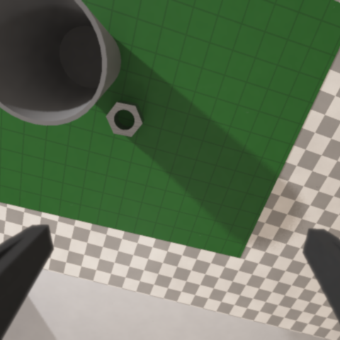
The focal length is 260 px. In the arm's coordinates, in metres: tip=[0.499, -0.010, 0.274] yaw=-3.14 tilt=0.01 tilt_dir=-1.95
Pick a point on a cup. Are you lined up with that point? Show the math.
Cup: at (39, 57)
Spot straight below the gripper: (180, 113)
Error right in the picture ≈ -0.122 m
Error up in the picture ≈ 0.052 m
Picture right, in the arm's axes = (cos(yaw), sin(yaw)) = (cos(-3.14), sin(-3.14)) = (-1.000, -0.002)
Picture up, in the arm's axes = (-sin(yaw), cos(yaw)) = (0.002, -1.000)
Move = error right · picture right + error up · picture up = -0.122 · (-1.000, -0.002) + 0.052 · (0.002, -1.000) = (0.122, -0.052) m
Goal = tip + move = (0.499, -0.010) + (0.122, -0.052) = (0.621, -0.062) m
Length of the move = √(0.122² + (-0.052)²) = 0.133 m
Lined up (within 0.02 m)? 0.133 ≥ 0.02, so no
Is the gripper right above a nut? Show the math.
Nut: at (117, 123)
Spot straight below the gripper: (180, 113)
Error right in the picture ≈ -0.066 m
Error up in the picture ≈ -0.010 m
Picture right, in the arm's axes = (cos(yaw), sin(yaw)) = (cos(-3.14), sin(-3.14)) = (-1.000, -0.002)
Picture up, in the arm's axes = (-sin(yaw), cos(yaw)) = (0.002, -1.000)
Move = error right · picture right + error up · picture up = -0.066 · (-1.000, -0.002) + (-0.010) · (0.002, -1.000) = (0.066, 0.010) m
Goal = tip + move = (0.499, -0.010) + (0.066, 0.010) = (0.565, 0.000) m
Length of the move = √(0.066² + 0.010²) = 0.067 m
Lined up (within 0.02 m)? 0.067 ≥ 0.02, so no
